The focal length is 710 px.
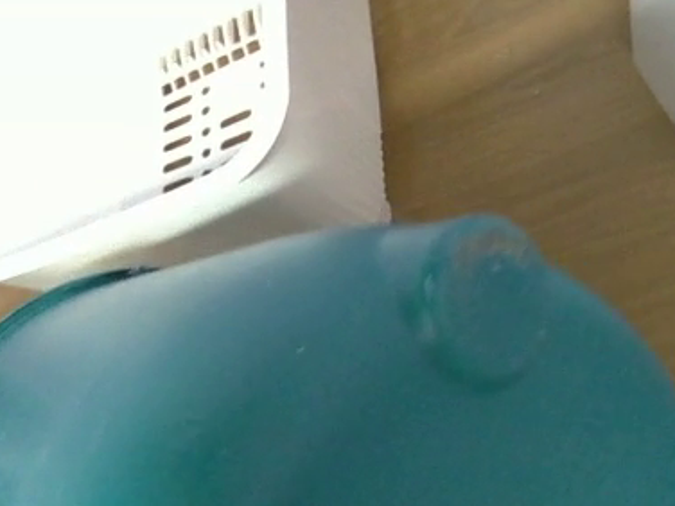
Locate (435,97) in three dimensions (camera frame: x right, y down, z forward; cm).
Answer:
(6.5, -10.2, 47.9)

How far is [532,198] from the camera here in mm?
422

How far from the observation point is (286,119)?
309mm

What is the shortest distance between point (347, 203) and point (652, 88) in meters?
0.18

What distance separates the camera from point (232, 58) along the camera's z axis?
21.96 inches

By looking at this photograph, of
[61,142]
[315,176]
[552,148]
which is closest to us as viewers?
[315,176]

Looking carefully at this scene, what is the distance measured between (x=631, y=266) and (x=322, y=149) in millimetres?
178

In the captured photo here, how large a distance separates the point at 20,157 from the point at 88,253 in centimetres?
17.8

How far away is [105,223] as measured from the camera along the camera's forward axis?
35.8 centimetres

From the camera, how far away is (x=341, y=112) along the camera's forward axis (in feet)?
1.28

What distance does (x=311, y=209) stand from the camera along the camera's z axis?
35.1 centimetres

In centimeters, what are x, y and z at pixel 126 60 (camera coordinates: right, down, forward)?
(-18.3, -16.6, 62.4)

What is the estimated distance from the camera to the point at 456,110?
0.47 m

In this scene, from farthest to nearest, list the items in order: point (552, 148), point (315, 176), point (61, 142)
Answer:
point (61, 142)
point (552, 148)
point (315, 176)

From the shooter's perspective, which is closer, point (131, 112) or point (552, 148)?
point (552, 148)

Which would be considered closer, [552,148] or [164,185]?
[552,148]

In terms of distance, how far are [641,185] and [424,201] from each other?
0.13m

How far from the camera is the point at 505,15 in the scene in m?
0.47

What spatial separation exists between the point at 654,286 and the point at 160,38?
1.446ft

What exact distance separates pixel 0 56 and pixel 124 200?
5.29 inches

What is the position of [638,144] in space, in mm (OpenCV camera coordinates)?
(167, -60, 399)

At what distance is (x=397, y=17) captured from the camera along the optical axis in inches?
20.29
